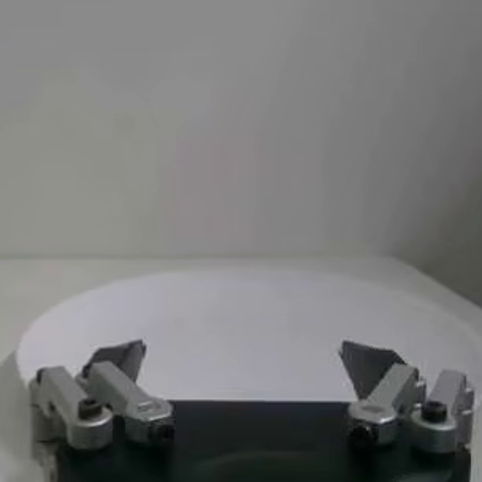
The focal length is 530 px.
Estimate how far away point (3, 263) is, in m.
0.67
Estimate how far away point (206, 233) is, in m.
0.72
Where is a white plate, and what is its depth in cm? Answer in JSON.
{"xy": [243, 330], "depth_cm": 43.5}
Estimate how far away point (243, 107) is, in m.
0.69
